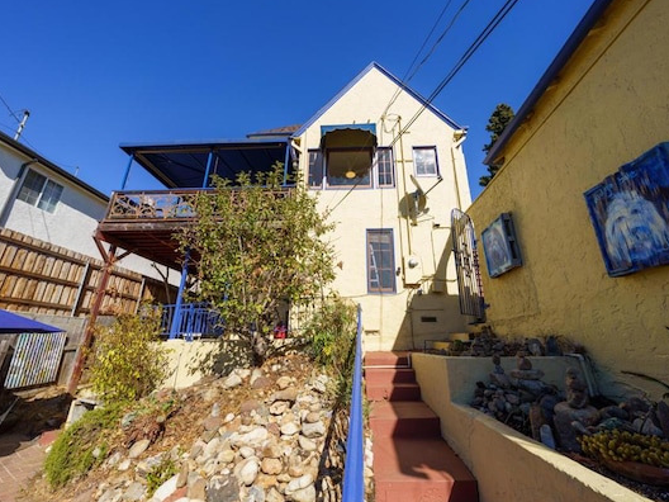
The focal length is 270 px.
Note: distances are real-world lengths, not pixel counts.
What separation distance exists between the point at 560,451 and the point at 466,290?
3.89 m

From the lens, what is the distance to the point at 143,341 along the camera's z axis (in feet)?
17.7

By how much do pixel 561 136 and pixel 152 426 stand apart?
23.7 feet

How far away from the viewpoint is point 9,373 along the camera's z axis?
6.49 meters

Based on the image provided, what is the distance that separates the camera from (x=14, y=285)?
7.34 m

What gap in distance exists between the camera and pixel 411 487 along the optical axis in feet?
7.48

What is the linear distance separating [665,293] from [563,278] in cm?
112

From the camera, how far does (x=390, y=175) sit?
8.64 metres

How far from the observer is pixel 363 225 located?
26.4ft

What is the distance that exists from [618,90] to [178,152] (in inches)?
405

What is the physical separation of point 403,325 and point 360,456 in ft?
19.5

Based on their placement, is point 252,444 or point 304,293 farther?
point 304,293

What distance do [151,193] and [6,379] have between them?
533cm

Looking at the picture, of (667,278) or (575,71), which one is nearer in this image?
(667,278)

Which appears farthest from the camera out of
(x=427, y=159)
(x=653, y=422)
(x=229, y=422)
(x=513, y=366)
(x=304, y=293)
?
(x=427, y=159)

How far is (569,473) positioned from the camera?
1.46 m

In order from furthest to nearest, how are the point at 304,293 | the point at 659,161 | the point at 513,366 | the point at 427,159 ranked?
the point at 427,159
the point at 304,293
the point at 513,366
the point at 659,161

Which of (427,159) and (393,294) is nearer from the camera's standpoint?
(393,294)

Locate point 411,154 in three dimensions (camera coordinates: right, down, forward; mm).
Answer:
(2519, -3140, 8835)

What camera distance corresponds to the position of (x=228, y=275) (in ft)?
17.5

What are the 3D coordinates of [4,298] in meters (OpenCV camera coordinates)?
(-8.18, 1.18, 7.06)

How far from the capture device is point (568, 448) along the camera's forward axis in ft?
6.56

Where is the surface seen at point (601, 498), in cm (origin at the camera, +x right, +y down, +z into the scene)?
(130, 120, 127)
